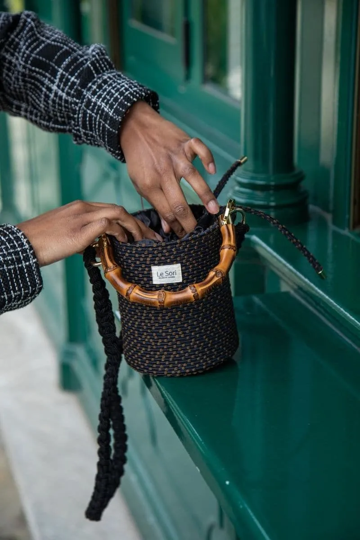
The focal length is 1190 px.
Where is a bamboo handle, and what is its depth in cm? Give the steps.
Location: (169, 294)
Edge pixels: (111, 283), (230, 267)
Apparent size = sqrt((230 - 111)^2 + (283 - 267)^2) = 120 px
Physical size: about 15.5 cm
Depth = focal length * physical size / apparent size = 1190 * 15.5 / 120 = 153.7 cm
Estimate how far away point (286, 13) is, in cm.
186.6
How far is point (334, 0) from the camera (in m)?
1.87
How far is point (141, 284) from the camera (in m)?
1.55
